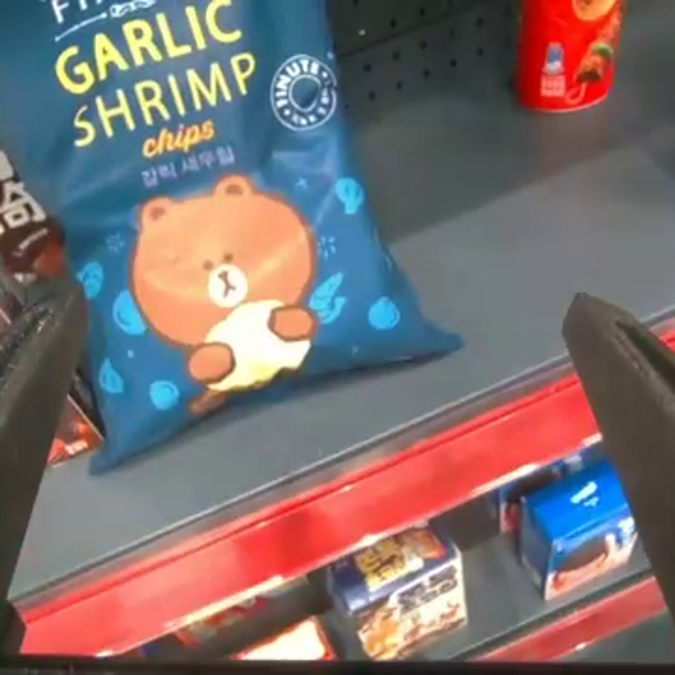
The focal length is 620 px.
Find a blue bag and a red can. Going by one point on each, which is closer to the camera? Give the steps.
Blue bag: pixel (162, 104), depth ~ 28.5 cm
Red can: pixel (559, 75), depth ~ 43.1 cm
Compare the depths: 28.5 < 43.1
Closer to the camera: blue bag
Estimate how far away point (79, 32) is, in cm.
27.9
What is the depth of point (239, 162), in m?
0.29
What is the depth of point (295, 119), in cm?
28.1
